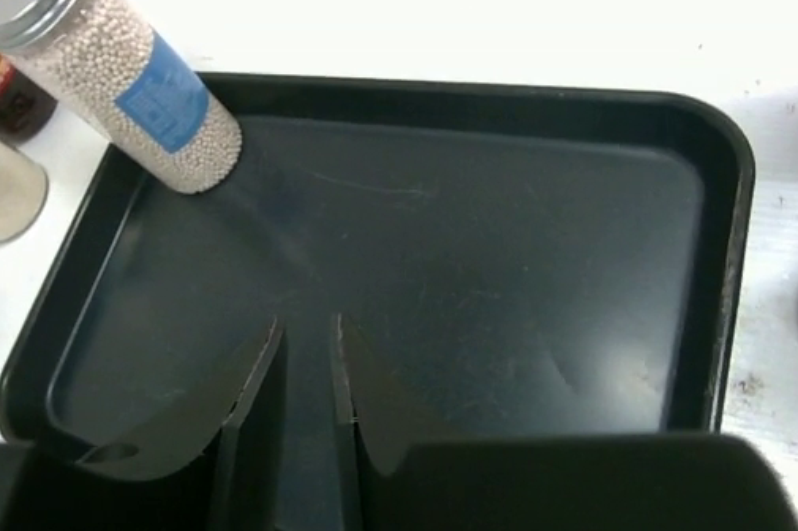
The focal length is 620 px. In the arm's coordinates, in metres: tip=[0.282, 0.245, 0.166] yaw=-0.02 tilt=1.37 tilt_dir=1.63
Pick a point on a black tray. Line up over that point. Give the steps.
Black tray: pixel (534, 245)
Spot straight below the gripper: (447, 437)
Error right in the image ≈ 0.049 m
Error up in the image ≈ 0.081 m
Image right, in the arm's axes = (cos(yaw), sin(yaw)) = (cos(-0.02), sin(-0.02)) = (1.000, -0.020)
Image up, in the arm's axes = (-sin(yaw), cos(yaw)) = (0.020, 1.000)
Move = error right × image right + error up × image up = 0.049 × (1.000, -0.020) + 0.081 × (0.020, 1.000) = (0.051, 0.080) m
Goal = tip + move = (0.282, 0.245) + (0.051, 0.080) = (0.333, 0.325) m
Length of the move = √(0.051² + 0.080²) = 0.095 m
Lined up before moving (within 0.02 m)? 0.095 ≥ 0.02, so no
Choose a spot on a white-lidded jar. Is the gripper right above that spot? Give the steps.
White-lidded jar: pixel (38, 0)
Spot straight below the gripper: (447, 437)
Error right in the image ≈ -0.114 m
Error up in the image ≈ 0.153 m
Image right, in the arm's axes = (cos(yaw), sin(yaw)) = (cos(-0.02), sin(-0.02)) = (1.000, -0.020)
Image up, in the arm's axes = (-sin(yaw), cos(yaw)) = (0.020, 1.000)
Move = error right × image right + error up × image up = -0.114 × (1.000, -0.020) + 0.153 × (0.020, 1.000) = (-0.111, 0.155) m
Goal = tip + move = (0.282, 0.245) + (-0.111, 0.155) = (0.171, 0.400) m
Length of the move = √((-0.111)² + 0.155²) = 0.191 m
Lined up (within 0.02 m)? 0.191 ≥ 0.02, so no
